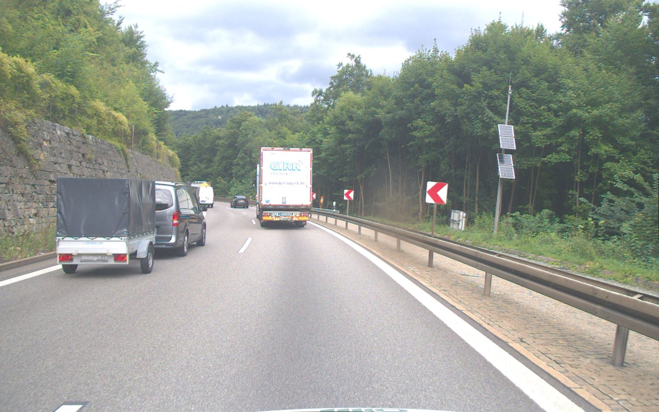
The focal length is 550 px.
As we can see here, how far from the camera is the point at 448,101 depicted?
39.1m

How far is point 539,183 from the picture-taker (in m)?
39.1

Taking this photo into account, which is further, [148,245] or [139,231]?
[148,245]

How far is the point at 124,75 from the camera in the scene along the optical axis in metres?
42.2

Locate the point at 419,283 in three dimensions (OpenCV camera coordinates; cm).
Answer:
(159, 145, 1040)

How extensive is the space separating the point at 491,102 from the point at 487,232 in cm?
915

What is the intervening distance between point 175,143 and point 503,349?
49438 mm

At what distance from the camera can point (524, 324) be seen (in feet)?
23.7

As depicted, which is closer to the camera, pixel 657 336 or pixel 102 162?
pixel 657 336

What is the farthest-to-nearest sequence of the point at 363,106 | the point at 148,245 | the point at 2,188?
the point at 363,106
the point at 2,188
the point at 148,245

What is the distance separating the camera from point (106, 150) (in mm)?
23955

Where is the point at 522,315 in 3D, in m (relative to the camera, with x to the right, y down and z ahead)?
(2.76, 1.57, 8.14)

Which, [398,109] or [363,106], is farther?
[363,106]

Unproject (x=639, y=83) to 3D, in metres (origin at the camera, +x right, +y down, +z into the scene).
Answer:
(22.09, -8.24, 40.15)

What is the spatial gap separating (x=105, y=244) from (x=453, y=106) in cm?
3114

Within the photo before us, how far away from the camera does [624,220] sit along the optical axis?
25581 millimetres

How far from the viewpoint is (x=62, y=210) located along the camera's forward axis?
30.8 feet

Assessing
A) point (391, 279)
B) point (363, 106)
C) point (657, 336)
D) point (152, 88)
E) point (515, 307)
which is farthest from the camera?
point (363, 106)

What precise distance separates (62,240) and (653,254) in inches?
820

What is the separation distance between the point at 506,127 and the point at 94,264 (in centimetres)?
2481

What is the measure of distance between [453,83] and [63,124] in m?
25.1

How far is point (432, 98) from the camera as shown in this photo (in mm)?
44234

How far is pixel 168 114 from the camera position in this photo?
171ft
